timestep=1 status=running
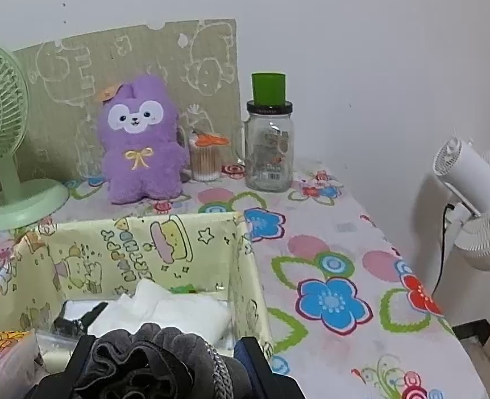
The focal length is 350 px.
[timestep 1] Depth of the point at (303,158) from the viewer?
71.1 centimeters
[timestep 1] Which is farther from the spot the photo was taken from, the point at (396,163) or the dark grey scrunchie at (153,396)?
the point at (396,163)
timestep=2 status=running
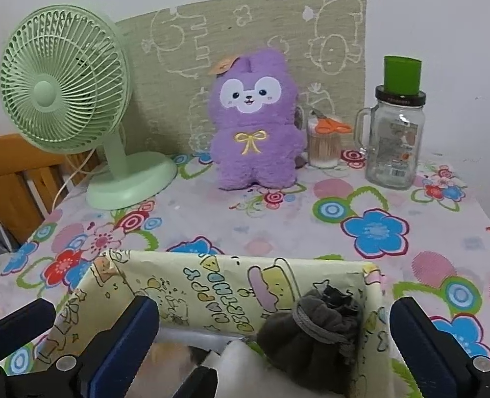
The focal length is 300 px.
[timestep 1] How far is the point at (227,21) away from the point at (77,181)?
41.6 centimeters
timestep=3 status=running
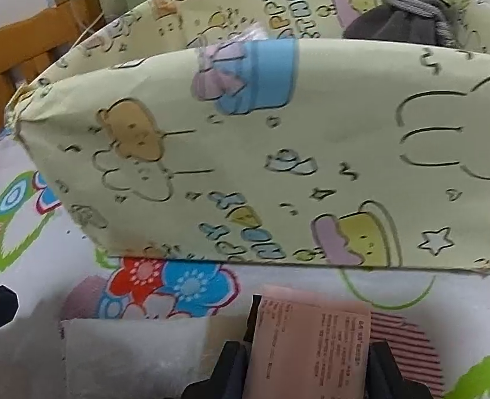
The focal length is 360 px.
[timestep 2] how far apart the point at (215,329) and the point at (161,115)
44.5 centimeters
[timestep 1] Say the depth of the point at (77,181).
62.8 centimeters
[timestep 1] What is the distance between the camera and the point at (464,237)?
64.5 centimeters
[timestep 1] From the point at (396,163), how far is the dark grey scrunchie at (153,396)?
79.2 centimeters
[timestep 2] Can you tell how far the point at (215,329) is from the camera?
22.0 centimeters
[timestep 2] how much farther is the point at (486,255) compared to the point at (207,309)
5.6 centimeters
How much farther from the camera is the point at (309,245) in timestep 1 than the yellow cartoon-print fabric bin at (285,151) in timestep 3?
32.6 centimeters
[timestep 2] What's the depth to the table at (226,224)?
38.3 centimeters
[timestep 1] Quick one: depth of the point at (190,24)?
56.9 centimeters
